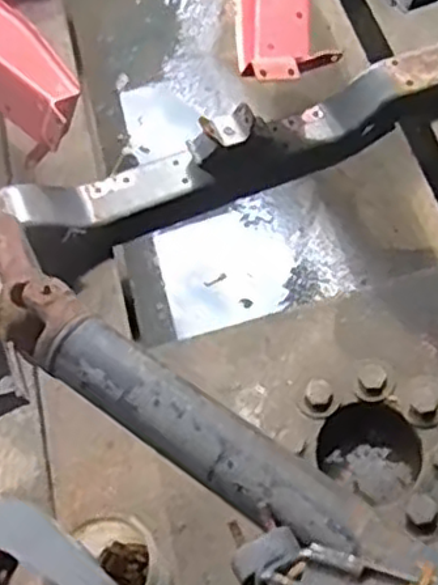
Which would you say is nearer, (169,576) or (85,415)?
(169,576)

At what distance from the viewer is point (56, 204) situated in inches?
43.29

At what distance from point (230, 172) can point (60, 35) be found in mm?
456

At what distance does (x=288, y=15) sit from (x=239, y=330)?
452 millimetres

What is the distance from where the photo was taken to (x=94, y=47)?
1853mm

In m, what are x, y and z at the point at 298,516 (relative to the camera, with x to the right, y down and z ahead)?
(0.063, 0.173, 0.619)

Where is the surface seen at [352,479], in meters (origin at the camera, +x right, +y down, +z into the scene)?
(0.172, 0.239, 1.013)

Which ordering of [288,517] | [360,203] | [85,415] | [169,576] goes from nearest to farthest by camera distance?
1. [288,517]
2. [169,576]
3. [85,415]
4. [360,203]

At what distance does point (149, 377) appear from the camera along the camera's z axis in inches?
26.91

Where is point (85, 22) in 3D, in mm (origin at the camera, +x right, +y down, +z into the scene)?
(-315, -643, 1894)

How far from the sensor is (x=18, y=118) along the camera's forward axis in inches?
43.79

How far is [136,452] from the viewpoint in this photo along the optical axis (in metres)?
0.998

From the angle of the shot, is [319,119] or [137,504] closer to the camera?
[137,504]

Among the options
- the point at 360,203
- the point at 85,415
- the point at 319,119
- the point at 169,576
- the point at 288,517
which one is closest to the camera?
the point at 288,517

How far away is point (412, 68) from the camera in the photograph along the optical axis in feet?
3.785

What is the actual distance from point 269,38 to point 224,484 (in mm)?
683

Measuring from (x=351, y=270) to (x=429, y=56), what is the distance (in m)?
0.457

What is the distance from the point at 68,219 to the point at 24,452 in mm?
416

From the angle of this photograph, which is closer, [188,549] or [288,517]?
[288,517]

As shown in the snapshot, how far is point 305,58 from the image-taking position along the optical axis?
3.572ft

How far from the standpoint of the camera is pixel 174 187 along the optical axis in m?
1.128

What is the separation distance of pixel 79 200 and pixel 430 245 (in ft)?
2.291

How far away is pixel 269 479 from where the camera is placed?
635mm
